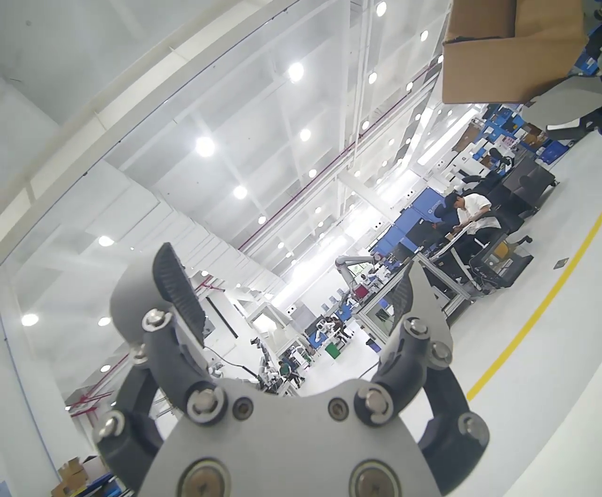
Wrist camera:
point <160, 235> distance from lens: 351 cm.
